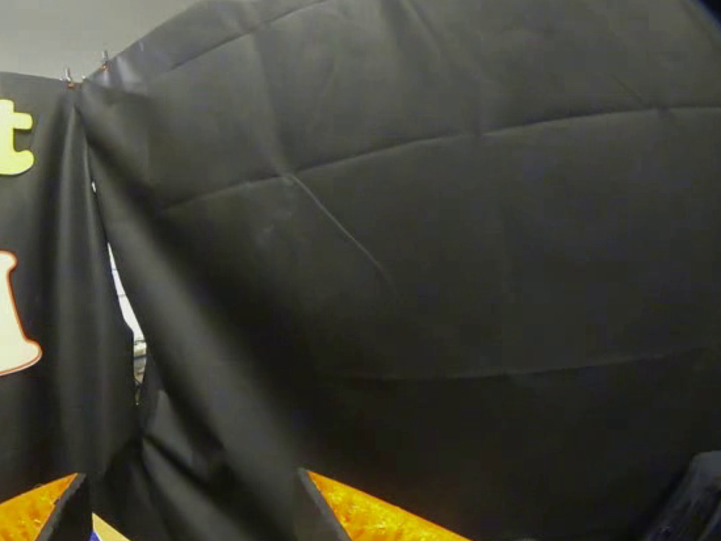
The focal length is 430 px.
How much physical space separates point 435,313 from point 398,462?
0.887ft

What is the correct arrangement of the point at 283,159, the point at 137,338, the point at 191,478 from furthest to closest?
the point at 137,338
the point at 191,478
the point at 283,159

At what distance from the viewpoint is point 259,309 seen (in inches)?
27.32

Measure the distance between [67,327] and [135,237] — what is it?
0.966 feet

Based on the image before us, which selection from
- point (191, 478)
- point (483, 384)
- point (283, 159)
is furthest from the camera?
point (191, 478)

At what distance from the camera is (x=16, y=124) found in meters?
0.761

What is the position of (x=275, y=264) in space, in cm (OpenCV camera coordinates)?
(-13.9, -1.1, 67.2)

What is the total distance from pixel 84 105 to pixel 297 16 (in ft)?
2.424

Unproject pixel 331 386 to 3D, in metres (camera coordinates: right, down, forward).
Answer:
(-0.039, 0.208, 0.646)

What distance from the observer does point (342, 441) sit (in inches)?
25.37

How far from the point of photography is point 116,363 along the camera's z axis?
0.830 m

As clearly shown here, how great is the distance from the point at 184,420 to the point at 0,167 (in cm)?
84.3

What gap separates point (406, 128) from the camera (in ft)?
1.971

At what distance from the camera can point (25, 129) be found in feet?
2.590

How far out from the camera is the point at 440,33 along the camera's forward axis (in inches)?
22.76

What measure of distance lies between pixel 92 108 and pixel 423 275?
1.023 m

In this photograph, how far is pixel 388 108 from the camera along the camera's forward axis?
2.002 ft

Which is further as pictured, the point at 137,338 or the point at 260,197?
the point at 137,338

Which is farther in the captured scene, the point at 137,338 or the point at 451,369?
the point at 137,338

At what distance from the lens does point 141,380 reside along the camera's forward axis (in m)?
0.900

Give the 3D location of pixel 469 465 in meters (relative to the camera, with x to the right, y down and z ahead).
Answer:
(0.192, 0.313, 0.560)

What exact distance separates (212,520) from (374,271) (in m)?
0.719

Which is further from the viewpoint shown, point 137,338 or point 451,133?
point 137,338
